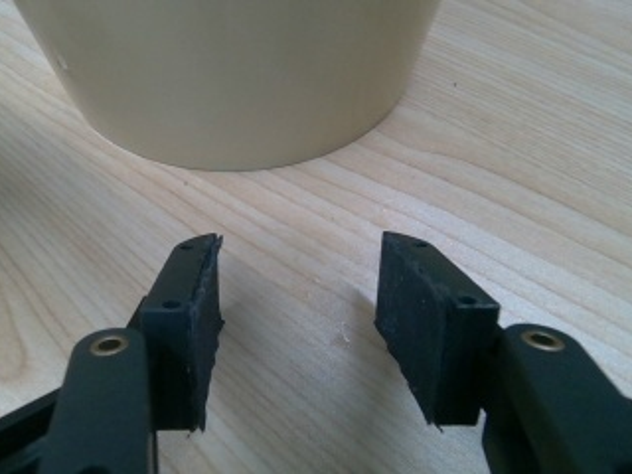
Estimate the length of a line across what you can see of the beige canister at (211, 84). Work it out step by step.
True size ≈ 10.7 cm
Opposite edges: (64, 84), (403, 84)
Size in the image = 403 - 64 = 339 px
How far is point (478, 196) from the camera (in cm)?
13.1
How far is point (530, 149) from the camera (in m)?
0.141
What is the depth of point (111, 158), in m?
0.140
